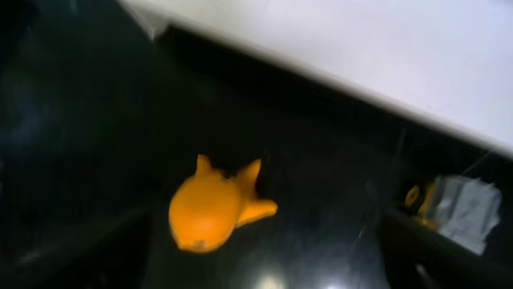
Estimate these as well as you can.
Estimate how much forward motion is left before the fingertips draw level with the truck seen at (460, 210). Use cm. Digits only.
12.9
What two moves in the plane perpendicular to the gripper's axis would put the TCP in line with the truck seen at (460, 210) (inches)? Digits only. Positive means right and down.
(7.8, 3.7)
